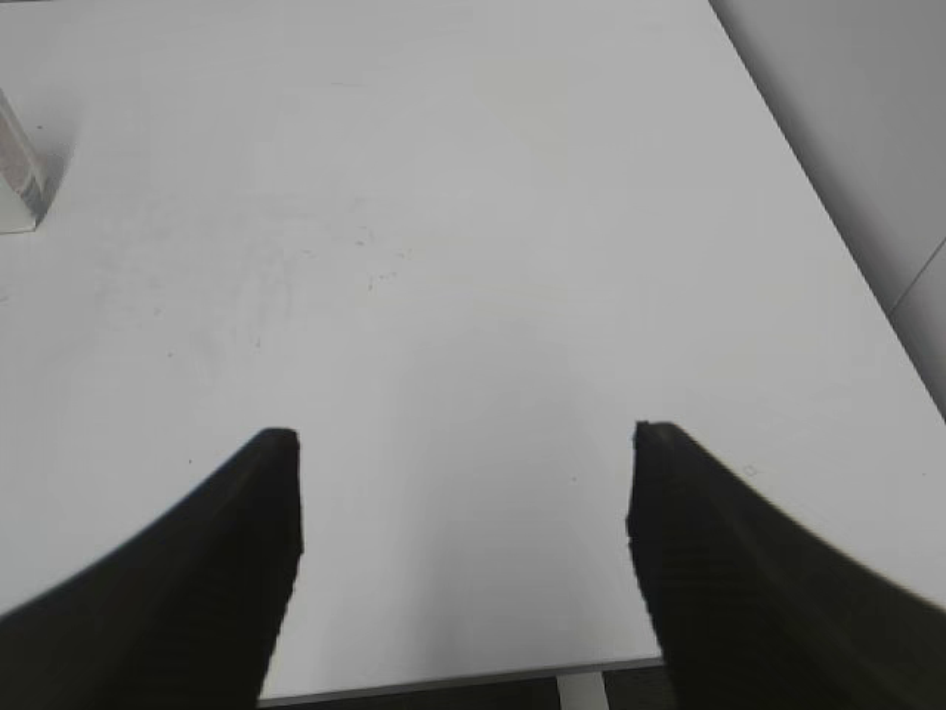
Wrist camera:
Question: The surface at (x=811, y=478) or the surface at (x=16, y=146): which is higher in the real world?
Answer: The surface at (x=16, y=146).

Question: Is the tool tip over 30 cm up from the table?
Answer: No.

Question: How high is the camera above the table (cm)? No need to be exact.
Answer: Approximately 35 cm.

